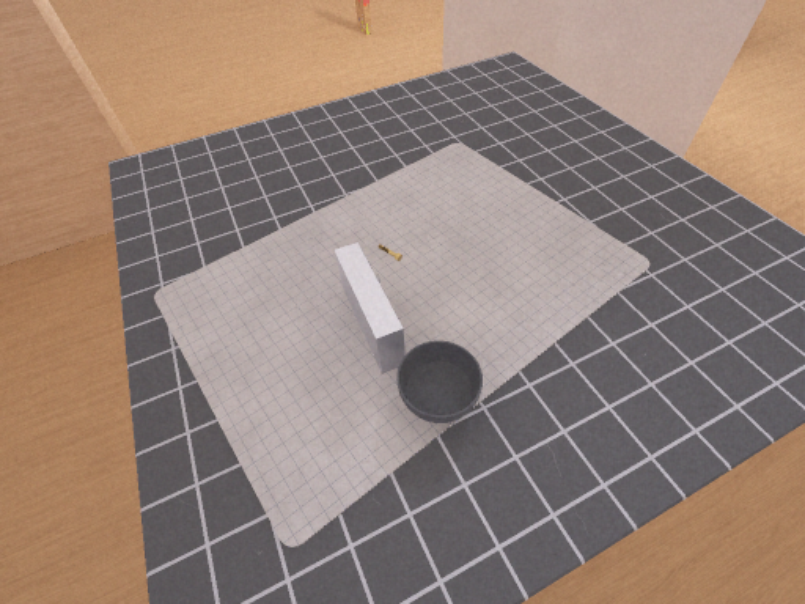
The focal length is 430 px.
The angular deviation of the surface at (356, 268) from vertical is 90 deg.
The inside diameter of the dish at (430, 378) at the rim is 67 millimetres.
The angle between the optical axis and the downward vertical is 38 deg.
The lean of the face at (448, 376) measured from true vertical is 90 deg.
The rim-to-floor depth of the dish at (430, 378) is 23 millimetres.
